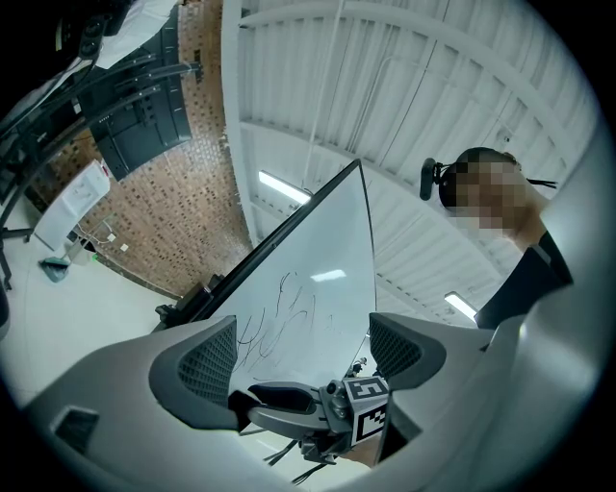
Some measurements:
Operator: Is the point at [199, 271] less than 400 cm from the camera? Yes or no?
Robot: Yes.
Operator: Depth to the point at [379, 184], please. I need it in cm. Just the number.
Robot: 155.7
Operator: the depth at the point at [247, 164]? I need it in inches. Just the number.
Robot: 94.5
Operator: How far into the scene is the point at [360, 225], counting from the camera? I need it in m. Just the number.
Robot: 0.522
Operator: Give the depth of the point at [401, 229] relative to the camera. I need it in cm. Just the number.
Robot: 175.5
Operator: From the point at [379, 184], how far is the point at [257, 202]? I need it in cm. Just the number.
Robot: 257.7
